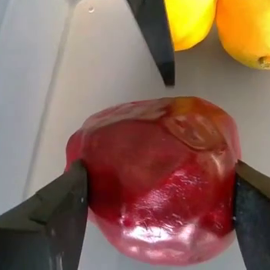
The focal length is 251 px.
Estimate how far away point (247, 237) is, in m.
0.08
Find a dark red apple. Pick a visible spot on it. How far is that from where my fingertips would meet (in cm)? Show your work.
Where the fingertips would meet: at (149, 173), depth ~ 10.9 cm
Dark red apple: at (156, 174), depth ~ 8.6 cm
Ahead = object depth - fingertip depth = 8.6 - 10.9 = -2.3 cm
Right of the fingertips ~ 0.0 cm
Down from the fingertips ~ -0.4 cm
Distance = sqrt(ahead**2 + right**2 + down**2) = sqrt((-2.3)**2 + 0.0**2 + (-0.4)**2) = 2.3 cm
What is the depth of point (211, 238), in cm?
8.8
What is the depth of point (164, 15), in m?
0.09
